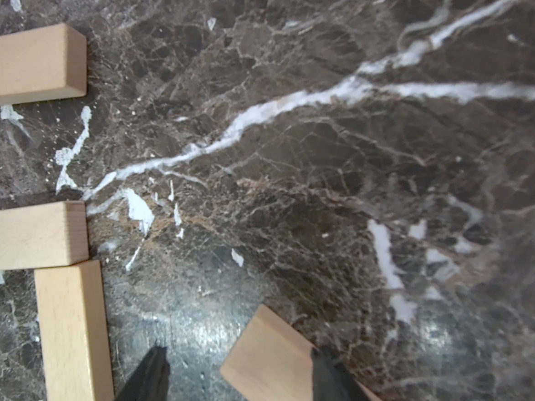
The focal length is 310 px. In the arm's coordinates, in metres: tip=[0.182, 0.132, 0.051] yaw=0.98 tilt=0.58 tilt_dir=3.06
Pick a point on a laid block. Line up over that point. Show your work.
Laid block: at (23, 67)
Going straight down, the gripper lands at: (260, 329)
Error right in the image ≈ -0.120 m
Error up in the image ≈ 0.109 m
Image right, in the arm's axes = (cos(yaw), sin(yaw)) = (cos(0.98), sin(0.98)) = (0.557, 0.830)
Image up, in the arm's axes = (-sin(yaw), cos(yaw)) = (-0.830, 0.557)
Move = error right * image right + error up * image up = -0.120 * (0.557, 0.830) + 0.109 * (-0.830, 0.557) = (-0.157, -0.039) m
Goal = tip + move = (0.182, 0.132) + (-0.157, -0.039) = (0.025, 0.093) m
Distance to move = sqrt((-0.157)^2 + (-0.039)^2) = 0.162 m
Already lined up (within 0.02 m)? 0.162 >= 0.02, so no
